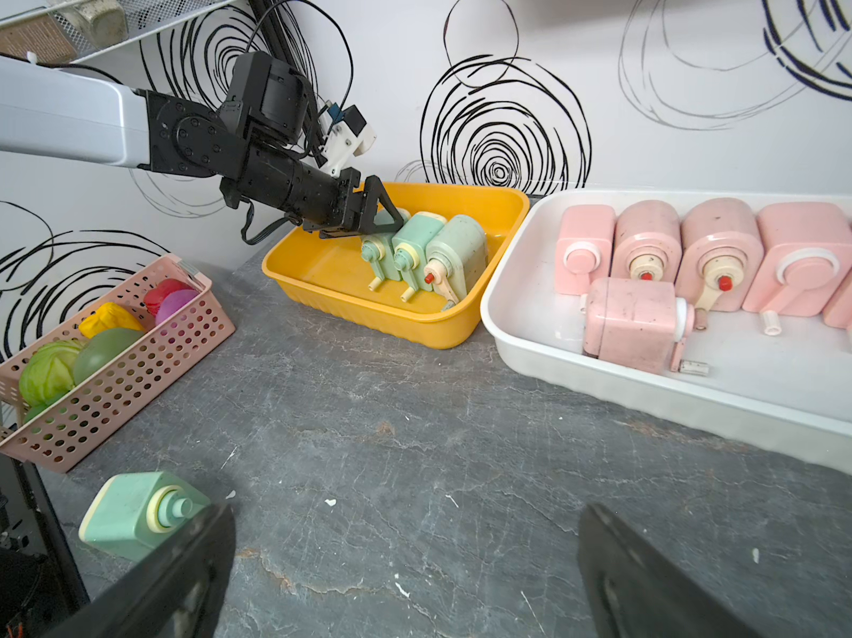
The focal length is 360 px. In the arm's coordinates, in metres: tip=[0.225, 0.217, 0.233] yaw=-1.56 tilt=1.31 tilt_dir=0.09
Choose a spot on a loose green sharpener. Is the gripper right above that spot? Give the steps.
Loose green sharpener: pixel (142, 512)
Where the gripper would land: below the picture
Offset right in the picture ~ -0.274 m
Offset up in the picture ~ 0.081 m
Picture right, in the arm's axes = (cos(yaw), sin(yaw)) = (cos(-1.56), sin(-1.56)) = (0.011, -1.000)
Picture up, in the arm's axes = (-sin(yaw), cos(yaw)) = (1.000, 0.011)
Move = offset right * picture right + offset up * picture up = -0.274 * (0.011, -1.000) + 0.081 * (1.000, 0.011) = (0.078, 0.275) m
New position = tip + move = (0.225, 0.217) + (0.078, 0.275) = (0.303, 0.492) m
Length of the move = sqrt(0.078**2 + 0.275**2) = 0.286 m
Lined up (within 0.02 m)? 0.286 >= 0.02, so no
